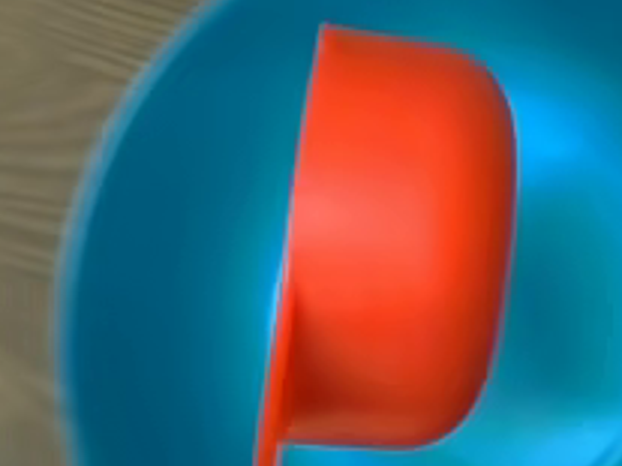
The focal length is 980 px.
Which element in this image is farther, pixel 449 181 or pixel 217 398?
pixel 217 398

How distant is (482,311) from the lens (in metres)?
0.125

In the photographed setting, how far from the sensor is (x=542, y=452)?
24.0 centimetres

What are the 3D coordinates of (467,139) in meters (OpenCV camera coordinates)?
(0.020, -0.012, 0.128)

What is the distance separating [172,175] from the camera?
0.837 feet

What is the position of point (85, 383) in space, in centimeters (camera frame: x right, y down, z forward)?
(-5.5, 3.7, 23.6)

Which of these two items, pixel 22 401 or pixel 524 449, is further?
pixel 22 401

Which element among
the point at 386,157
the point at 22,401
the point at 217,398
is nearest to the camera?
the point at 386,157

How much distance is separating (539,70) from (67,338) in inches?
5.16

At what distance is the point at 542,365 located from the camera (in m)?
0.244

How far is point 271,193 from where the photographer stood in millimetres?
273

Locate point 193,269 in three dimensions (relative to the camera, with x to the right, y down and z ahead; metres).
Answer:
(-0.032, 0.010, 0.265)

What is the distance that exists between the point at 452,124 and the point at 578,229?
12.6 cm

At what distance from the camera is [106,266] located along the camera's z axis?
24.7cm

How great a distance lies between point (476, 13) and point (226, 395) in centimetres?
11.9

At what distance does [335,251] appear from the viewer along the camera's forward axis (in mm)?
121

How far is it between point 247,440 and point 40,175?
7.34 inches

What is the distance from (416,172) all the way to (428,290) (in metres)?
0.015

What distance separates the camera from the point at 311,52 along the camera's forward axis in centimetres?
24.8

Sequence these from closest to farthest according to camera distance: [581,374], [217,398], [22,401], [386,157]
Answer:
[386,157]
[581,374]
[217,398]
[22,401]

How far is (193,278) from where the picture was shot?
265 millimetres

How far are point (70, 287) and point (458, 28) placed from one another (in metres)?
0.113

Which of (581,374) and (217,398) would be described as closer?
(581,374)
